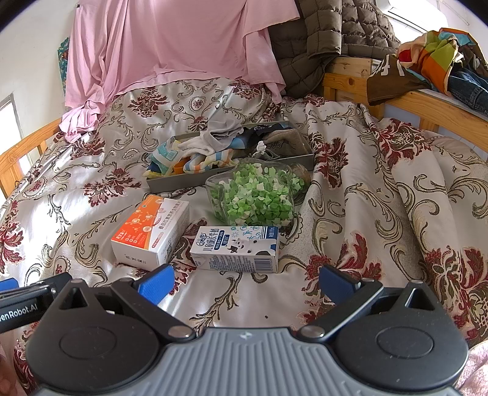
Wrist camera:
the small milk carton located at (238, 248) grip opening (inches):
2.4
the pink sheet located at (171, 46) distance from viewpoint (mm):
852
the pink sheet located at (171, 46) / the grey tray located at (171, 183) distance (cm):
88.5
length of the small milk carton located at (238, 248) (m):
0.115
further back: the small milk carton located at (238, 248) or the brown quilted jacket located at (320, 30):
brown quilted jacket
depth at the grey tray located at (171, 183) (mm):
453
